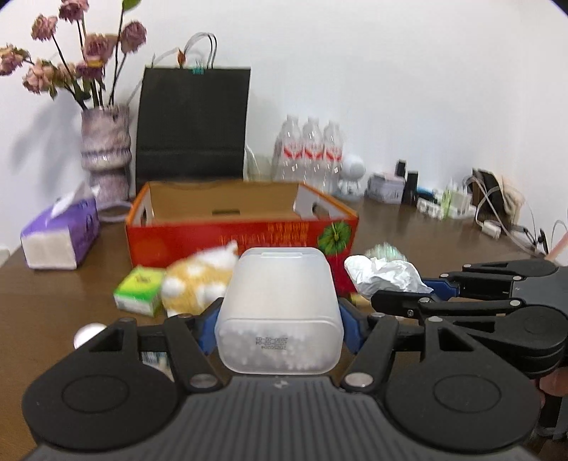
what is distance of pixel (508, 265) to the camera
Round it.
approx. 17 centimeters
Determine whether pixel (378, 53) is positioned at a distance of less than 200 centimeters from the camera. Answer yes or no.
yes
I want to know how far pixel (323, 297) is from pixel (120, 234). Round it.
approx. 43 centimeters
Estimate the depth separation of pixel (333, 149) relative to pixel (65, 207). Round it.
approx. 45 centimeters
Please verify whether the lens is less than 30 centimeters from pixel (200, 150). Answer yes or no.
no
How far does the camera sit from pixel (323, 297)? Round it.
approx. 12 centimeters
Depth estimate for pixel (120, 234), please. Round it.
approx. 41 centimeters
